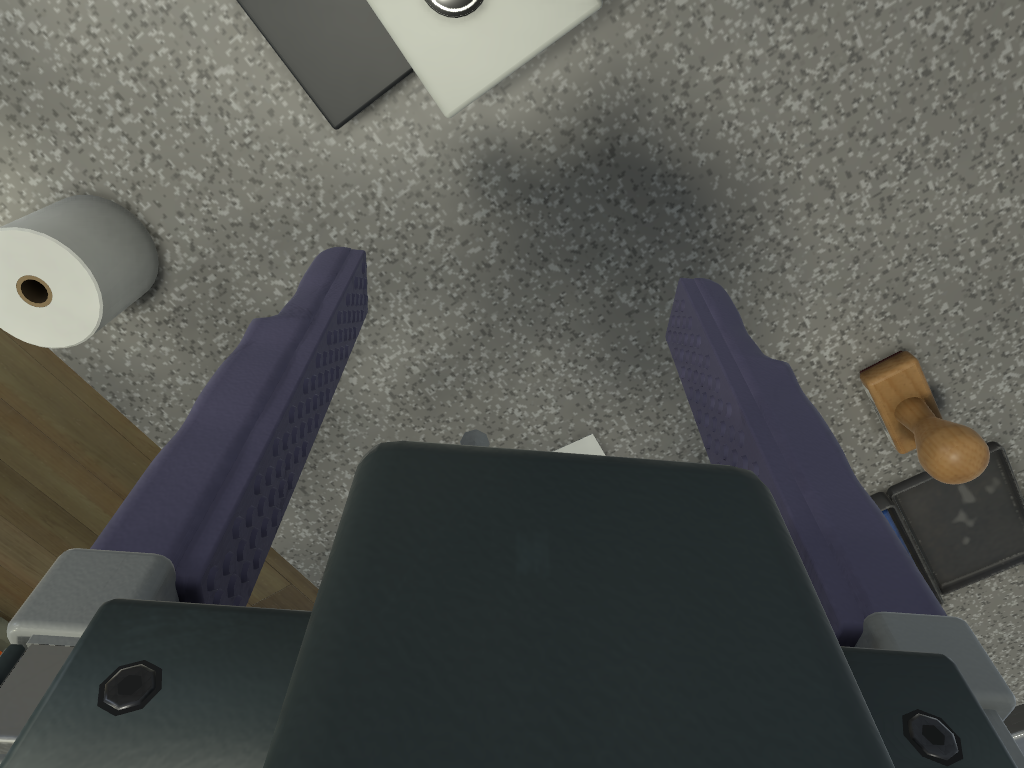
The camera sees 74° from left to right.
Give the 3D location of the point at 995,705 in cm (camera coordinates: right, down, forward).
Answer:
(5.2, 3.4, 7.2)

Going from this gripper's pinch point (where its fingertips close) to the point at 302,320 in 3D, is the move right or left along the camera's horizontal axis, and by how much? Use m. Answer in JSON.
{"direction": "left", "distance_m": 0.042}

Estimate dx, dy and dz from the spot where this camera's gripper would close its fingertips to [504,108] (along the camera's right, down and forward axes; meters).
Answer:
(-0.006, -0.113, 0.165)

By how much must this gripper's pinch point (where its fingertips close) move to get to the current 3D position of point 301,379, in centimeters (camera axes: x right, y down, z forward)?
(-3.7, 2.1, -5.3)

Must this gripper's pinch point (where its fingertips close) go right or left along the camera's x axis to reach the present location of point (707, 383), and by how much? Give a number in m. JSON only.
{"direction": "right", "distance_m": 0.037}

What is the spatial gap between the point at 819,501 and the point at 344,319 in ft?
0.312

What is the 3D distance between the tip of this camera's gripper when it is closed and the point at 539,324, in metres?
0.223

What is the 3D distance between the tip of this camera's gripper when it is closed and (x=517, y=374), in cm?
23.9

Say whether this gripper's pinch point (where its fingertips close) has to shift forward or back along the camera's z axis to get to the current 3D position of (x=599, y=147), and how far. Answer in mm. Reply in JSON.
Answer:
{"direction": "forward", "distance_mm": 174}

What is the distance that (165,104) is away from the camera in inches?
13.04

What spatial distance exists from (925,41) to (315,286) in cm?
32.6

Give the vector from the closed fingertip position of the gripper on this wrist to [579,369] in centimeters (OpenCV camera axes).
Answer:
(3.8, 1.3, 23.6)

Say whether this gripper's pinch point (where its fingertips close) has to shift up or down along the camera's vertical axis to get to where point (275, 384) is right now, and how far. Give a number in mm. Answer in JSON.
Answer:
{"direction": "down", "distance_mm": 22}

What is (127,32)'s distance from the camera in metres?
0.316

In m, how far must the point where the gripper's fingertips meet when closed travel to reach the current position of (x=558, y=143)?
0.200

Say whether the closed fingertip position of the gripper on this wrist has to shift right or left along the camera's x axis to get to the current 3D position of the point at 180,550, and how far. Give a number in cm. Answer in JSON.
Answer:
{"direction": "left", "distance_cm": 4.1}

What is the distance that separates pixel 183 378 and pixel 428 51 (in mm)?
264

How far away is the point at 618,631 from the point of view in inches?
1.50

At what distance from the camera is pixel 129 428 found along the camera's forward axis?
4.943 ft

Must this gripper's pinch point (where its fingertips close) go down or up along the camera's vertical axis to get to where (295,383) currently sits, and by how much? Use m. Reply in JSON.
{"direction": "down", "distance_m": 0.022}
